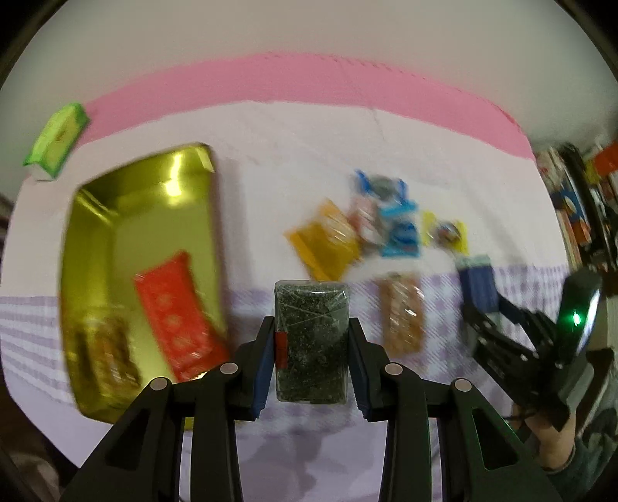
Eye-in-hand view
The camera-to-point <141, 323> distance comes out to 7.1 in.
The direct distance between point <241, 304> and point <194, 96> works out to 12.2 in.
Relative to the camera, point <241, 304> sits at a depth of 7.8 in.
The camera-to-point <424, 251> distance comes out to 9.1 in.
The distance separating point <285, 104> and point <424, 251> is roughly 10.0 in.
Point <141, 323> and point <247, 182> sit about 7.0 in from each other.
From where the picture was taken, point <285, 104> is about 10.6 in away.
